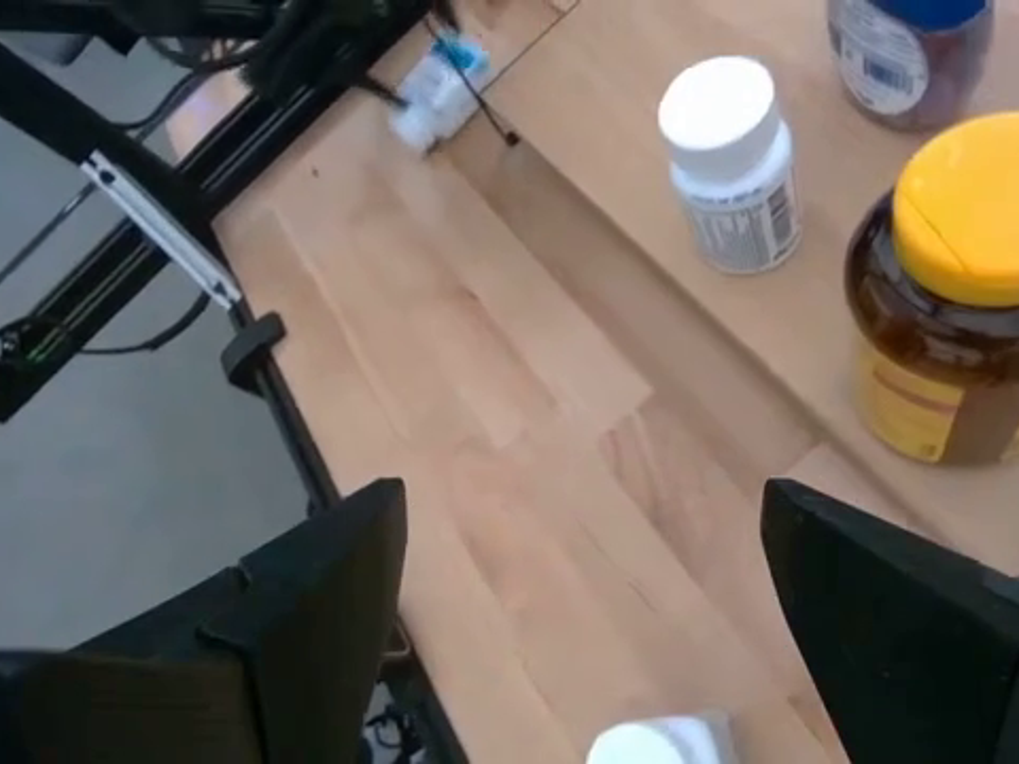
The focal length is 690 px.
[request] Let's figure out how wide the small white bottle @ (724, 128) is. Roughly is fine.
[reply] Roughly 47 millimeters.
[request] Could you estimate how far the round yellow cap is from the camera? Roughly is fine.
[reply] Roughly 163 millimeters.
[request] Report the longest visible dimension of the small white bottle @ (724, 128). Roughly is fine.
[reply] Roughly 97 millimeters.
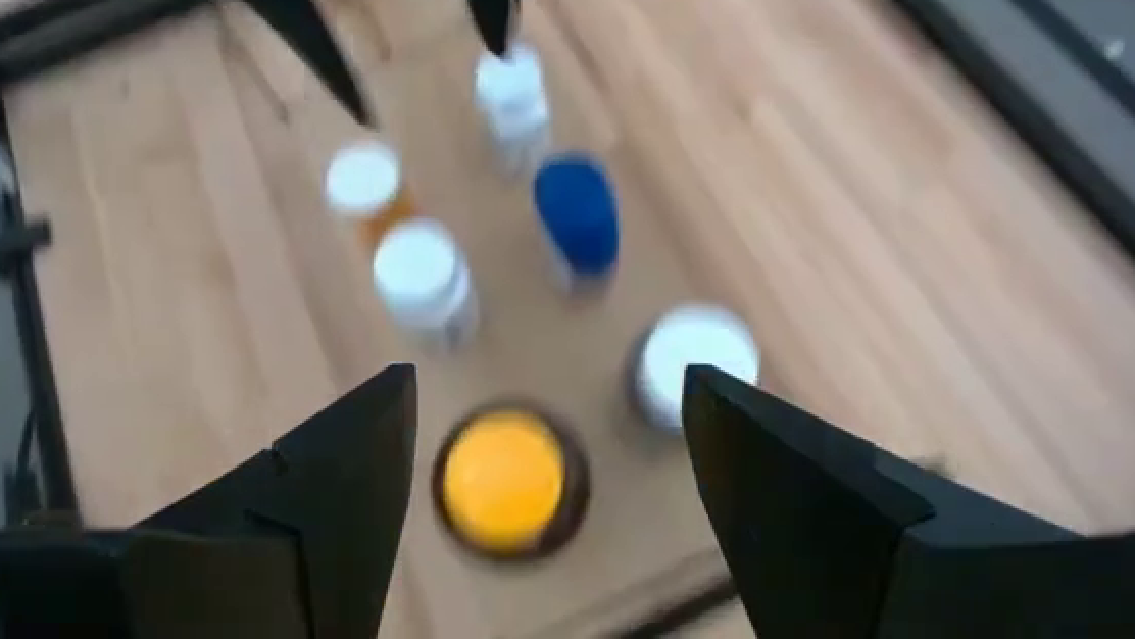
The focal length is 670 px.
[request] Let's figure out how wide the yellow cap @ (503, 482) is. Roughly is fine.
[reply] Roughly 47 millimeters.
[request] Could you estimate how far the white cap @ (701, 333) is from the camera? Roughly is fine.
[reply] Roughly 293 millimeters.
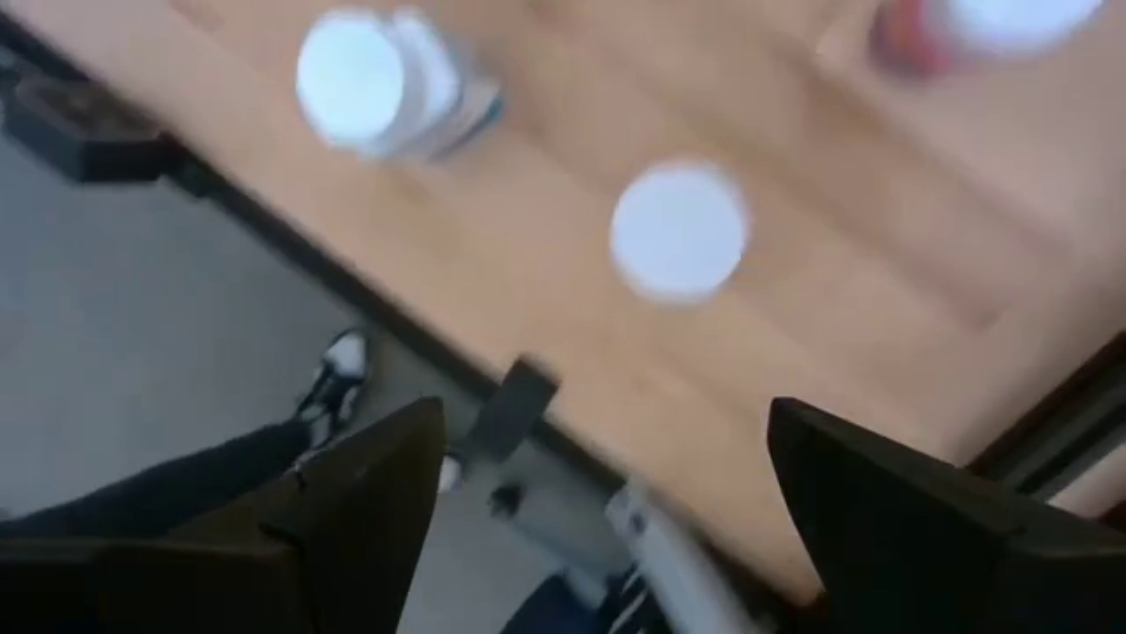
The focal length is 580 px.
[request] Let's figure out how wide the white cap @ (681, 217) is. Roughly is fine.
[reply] Roughly 44 millimeters.
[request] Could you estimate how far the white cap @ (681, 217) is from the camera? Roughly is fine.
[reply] Roughly 183 millimeters.
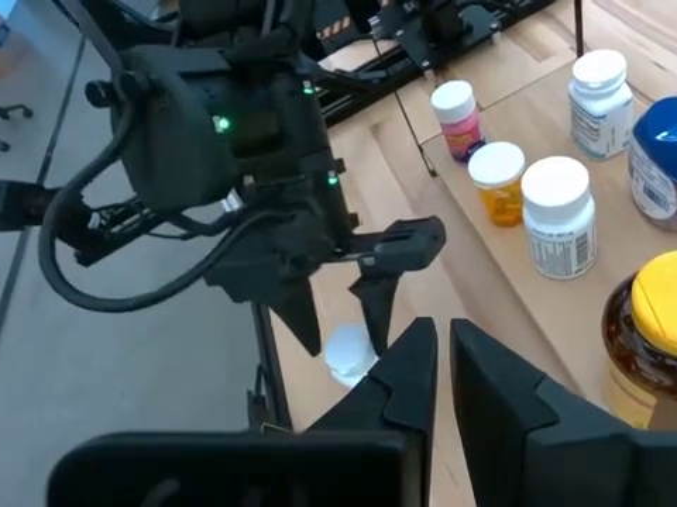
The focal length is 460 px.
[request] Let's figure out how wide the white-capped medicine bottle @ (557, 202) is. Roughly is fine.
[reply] Roughly 47 millimeters.
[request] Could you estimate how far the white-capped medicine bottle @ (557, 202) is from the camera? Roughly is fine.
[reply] Roughly 295 millimeters.
